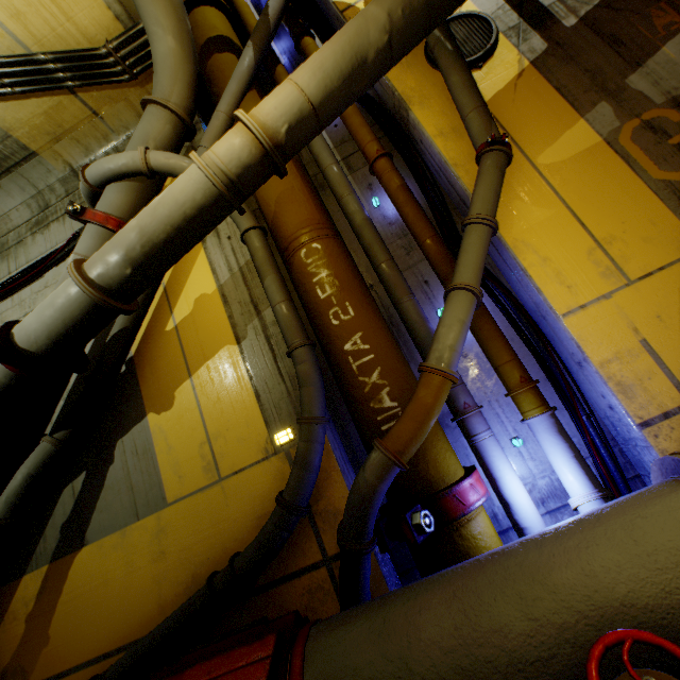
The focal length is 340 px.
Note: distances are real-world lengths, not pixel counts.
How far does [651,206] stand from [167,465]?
5.43 meters

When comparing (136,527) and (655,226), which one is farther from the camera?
(136,527)

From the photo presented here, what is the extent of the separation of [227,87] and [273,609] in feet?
19.0

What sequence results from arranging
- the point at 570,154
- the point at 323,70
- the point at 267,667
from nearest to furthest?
the point at 267,667
the point at 323,70
the point at 570,154

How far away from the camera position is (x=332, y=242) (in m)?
3.65

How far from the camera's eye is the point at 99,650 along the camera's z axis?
3.39m

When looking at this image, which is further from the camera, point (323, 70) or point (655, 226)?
point (655, 226)

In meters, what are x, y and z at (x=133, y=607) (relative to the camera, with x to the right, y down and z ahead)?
(-2.08, 2.68, 3.41)

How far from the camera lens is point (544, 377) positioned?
3410mm

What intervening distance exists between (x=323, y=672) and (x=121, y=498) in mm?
2967

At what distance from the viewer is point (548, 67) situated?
3705mm

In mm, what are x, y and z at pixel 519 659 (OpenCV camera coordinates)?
(845, 1508, 1605)

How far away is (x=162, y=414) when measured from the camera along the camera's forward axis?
3.86 metres

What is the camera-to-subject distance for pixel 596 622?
157cm

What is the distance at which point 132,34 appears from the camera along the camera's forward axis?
13.4 feet

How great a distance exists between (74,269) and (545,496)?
4675 millimetres

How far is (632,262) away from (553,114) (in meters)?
1.80

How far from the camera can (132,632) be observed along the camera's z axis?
3.36 meters

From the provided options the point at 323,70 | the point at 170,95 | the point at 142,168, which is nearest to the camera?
the point at 323,70

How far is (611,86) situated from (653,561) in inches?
169

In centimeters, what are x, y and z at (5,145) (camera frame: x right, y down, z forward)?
(-453, -265, 461)

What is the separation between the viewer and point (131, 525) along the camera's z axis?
3.63 meters

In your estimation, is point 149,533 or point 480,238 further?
point 149,533
